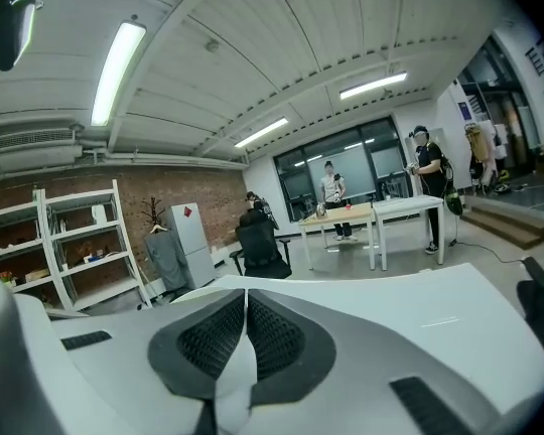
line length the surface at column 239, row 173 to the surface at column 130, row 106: 3.63 m
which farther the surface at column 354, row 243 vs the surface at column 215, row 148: the surface at column 215, row 148
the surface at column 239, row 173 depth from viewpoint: 4.76 m
